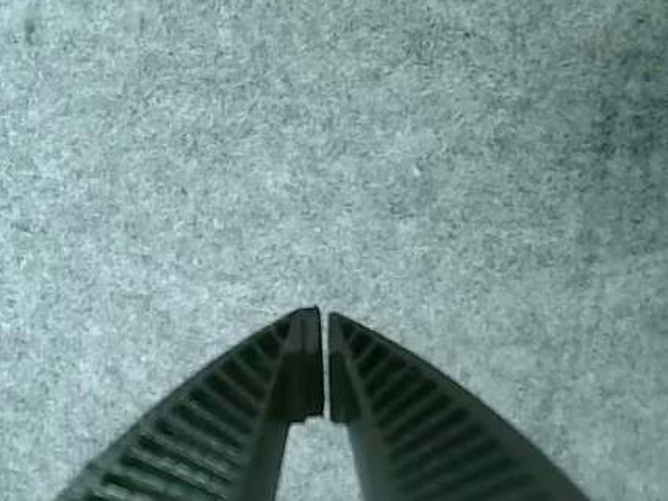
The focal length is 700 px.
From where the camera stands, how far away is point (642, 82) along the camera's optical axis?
0.215 metres

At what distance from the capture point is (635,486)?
0.744 ft

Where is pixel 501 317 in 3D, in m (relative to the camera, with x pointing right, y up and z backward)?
(0.056, -0.022, -0.235)

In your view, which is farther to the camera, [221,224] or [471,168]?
[221,224]

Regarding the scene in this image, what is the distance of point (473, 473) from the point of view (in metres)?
0.088

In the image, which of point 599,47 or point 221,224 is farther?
point 221,224

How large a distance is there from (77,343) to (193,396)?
19.5 centimetres

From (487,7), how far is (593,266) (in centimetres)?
9.2

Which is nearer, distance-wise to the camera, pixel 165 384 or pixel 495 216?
pixel 495 216

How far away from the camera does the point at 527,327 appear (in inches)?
9.18

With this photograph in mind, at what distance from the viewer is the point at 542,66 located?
0.734 ft

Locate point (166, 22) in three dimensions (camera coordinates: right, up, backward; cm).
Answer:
(-6.2, 8.5, -26.1)

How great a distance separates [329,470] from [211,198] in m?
0.107

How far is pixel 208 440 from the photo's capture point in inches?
3.87

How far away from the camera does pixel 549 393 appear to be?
0.766ft

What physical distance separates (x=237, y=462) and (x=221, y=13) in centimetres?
19.9

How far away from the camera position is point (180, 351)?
0.894ft

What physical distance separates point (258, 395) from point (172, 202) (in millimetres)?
170

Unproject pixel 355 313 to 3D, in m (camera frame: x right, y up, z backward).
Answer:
(0.008, -0.022, -0.250)

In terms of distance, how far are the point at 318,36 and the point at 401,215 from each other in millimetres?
69

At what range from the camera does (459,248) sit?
0.778ft
